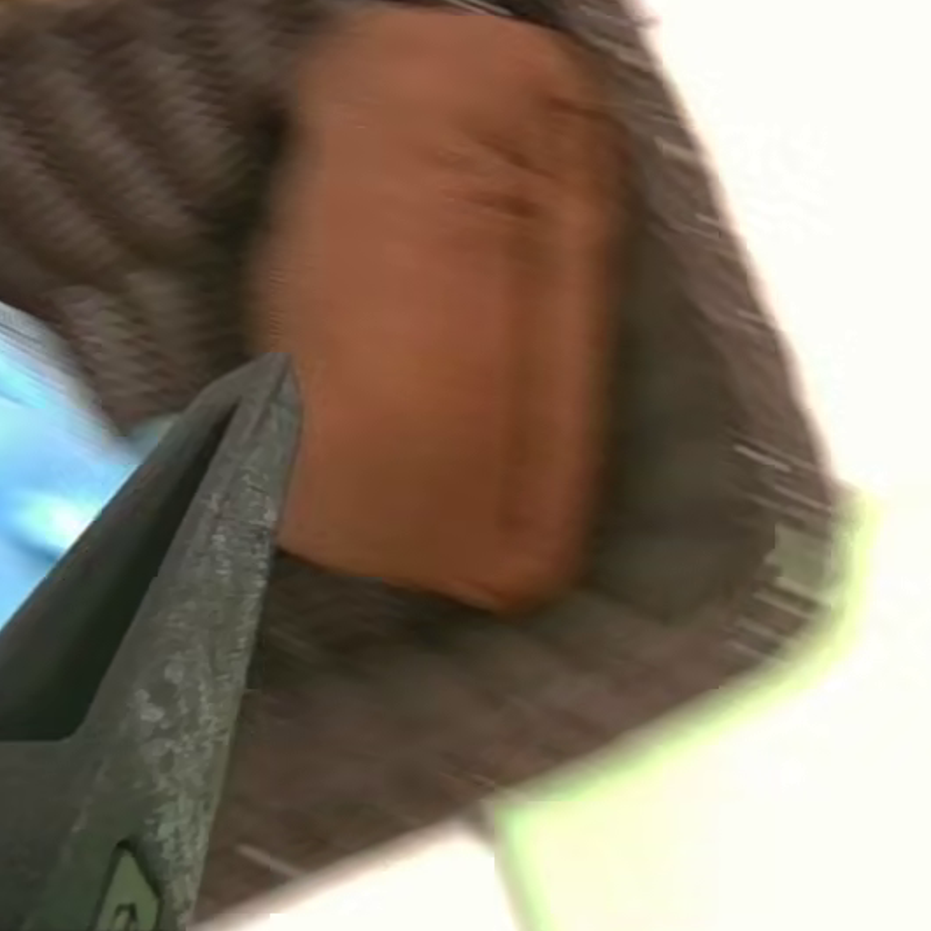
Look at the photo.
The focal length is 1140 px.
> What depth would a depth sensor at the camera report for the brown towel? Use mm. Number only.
241
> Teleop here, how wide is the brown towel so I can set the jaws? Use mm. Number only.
78
